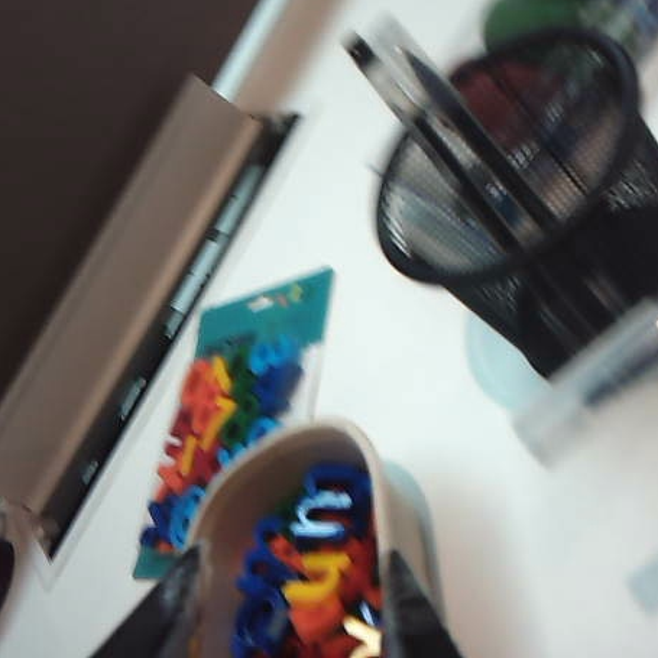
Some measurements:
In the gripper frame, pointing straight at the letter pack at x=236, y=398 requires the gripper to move down.
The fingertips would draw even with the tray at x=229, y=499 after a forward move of 0.154 m.
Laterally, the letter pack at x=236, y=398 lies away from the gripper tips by 0.063 m to the left.
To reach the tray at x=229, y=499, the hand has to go left.
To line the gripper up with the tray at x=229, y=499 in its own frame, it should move 0.050 m to the left and 0.139 m down.
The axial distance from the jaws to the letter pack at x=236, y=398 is 0.245 m.
